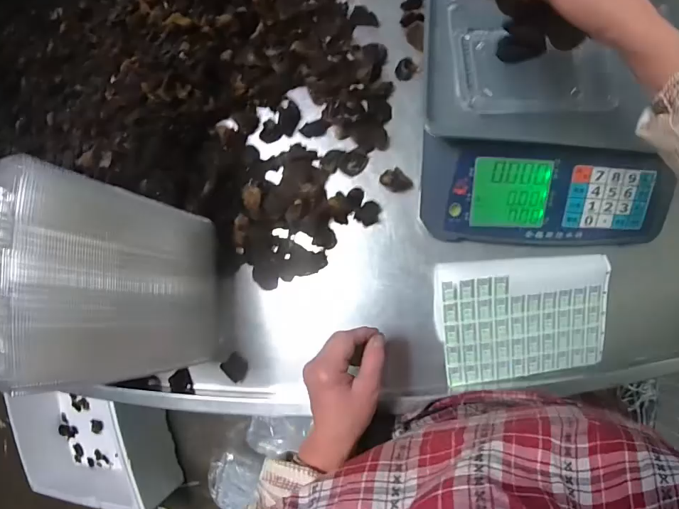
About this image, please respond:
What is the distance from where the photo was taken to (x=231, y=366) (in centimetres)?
54.2

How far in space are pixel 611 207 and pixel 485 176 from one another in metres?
0.164

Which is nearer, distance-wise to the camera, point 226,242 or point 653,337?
point 226,242

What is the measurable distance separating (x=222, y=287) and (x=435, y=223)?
287 millimetres

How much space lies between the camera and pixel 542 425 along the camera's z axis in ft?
0.782

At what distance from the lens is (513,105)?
405mm

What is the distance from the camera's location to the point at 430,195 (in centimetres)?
48.2

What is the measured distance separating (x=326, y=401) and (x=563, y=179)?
13.67 inches

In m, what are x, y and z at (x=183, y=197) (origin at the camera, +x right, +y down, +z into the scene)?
(-0.194, -0.065, 0.510)

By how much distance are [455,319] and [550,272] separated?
0.126 m

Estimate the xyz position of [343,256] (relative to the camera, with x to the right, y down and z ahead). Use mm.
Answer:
(14, 6, 1423)

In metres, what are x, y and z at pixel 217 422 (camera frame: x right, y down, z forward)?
(-0.417, 0.536, 1.315)

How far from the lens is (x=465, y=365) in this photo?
0.511 metres

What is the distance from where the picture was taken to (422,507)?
194 millimetres

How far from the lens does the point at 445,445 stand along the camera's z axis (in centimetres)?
25.6

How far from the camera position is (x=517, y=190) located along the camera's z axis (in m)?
0.460

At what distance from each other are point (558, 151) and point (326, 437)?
38.1 cm

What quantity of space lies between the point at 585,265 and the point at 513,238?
0.309 ft

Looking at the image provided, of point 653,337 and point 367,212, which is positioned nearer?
point 367,212

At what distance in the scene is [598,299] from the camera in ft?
1.538
